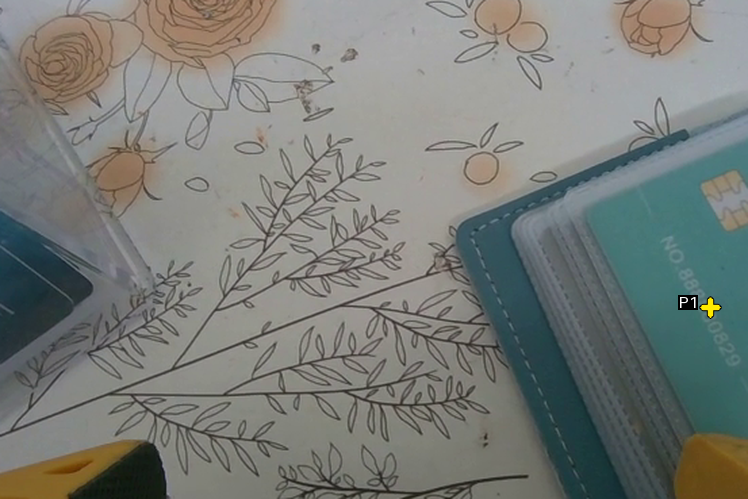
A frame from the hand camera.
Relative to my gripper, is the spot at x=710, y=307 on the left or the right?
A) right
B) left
A
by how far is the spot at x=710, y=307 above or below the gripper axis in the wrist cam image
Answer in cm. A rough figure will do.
up: 2 centimetres
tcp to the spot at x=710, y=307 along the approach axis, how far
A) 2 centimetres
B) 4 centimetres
A
